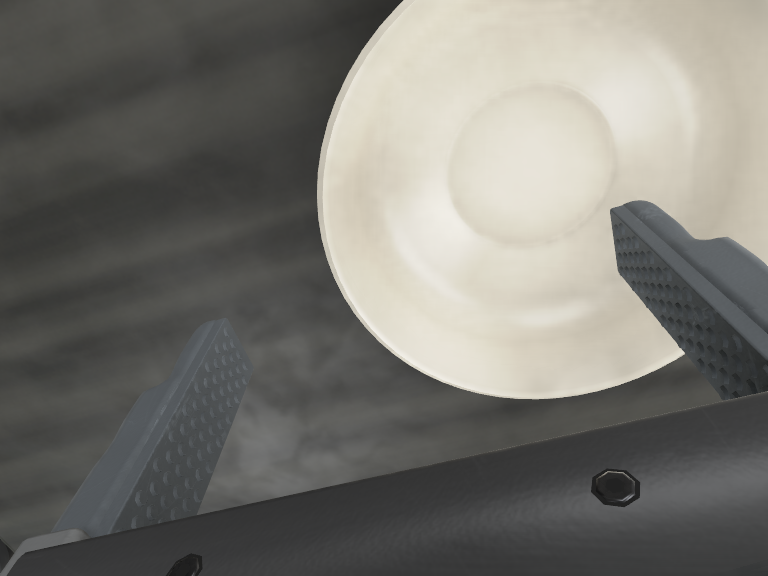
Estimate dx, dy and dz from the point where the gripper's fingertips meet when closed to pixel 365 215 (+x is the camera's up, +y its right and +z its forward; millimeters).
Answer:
(28, -16, 38)

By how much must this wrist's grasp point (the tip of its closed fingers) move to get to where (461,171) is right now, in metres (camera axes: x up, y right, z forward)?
(0.046, 0.020, 0.049)

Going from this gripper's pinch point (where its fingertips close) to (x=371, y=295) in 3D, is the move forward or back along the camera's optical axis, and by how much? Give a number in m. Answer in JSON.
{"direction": "forward", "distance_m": 0.035}

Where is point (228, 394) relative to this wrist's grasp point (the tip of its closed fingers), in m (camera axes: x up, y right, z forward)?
(-0.027, -0.052, -0.007)

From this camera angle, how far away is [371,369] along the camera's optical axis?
0.260m

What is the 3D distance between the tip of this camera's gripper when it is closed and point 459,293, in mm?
67

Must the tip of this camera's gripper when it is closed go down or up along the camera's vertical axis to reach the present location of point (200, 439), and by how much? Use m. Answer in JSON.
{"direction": "down", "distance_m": 0.034}

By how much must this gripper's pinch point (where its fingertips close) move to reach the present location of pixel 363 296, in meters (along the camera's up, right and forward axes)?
(-0.001, -0.016, 0.030)

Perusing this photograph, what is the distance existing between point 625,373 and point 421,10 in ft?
0.461

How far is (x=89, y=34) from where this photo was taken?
19.2 centimetres

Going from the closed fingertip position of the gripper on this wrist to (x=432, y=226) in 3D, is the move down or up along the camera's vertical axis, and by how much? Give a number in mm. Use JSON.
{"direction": "up", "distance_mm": 26}

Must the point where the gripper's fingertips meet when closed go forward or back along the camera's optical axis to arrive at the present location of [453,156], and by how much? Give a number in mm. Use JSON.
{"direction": "forward", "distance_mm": 46}

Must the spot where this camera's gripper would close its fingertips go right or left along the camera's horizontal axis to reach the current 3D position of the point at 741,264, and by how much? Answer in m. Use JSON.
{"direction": "right", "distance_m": 0.058}

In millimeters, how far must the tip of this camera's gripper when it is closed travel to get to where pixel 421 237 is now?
59

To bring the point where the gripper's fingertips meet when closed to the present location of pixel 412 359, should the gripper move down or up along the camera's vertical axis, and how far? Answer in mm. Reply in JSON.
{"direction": "down", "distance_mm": 24}

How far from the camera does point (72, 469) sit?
11.73 inches

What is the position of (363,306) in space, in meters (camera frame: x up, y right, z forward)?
(-0.006, -0.007, 0.181)

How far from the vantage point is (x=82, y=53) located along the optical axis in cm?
19.5

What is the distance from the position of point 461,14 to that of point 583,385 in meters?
0.134

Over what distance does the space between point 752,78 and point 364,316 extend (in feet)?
0.457
